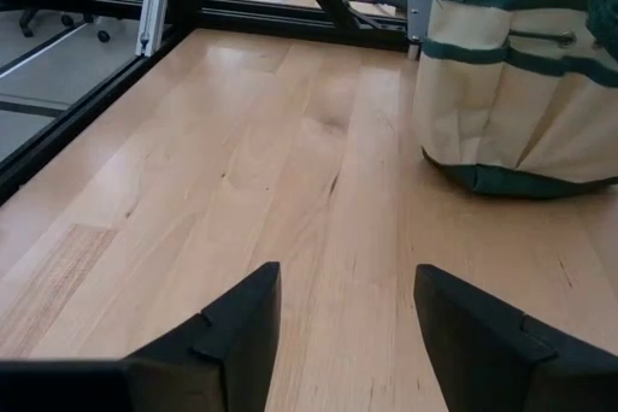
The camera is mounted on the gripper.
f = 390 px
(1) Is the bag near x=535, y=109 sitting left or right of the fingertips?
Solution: right
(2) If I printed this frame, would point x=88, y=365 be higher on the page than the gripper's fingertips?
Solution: no
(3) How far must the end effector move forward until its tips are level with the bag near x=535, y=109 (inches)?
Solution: approximately 6.6 inches
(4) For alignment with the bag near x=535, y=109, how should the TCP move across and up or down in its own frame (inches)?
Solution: right 5.2 inches, up 1.2 inches
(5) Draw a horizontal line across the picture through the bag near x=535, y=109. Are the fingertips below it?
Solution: yes
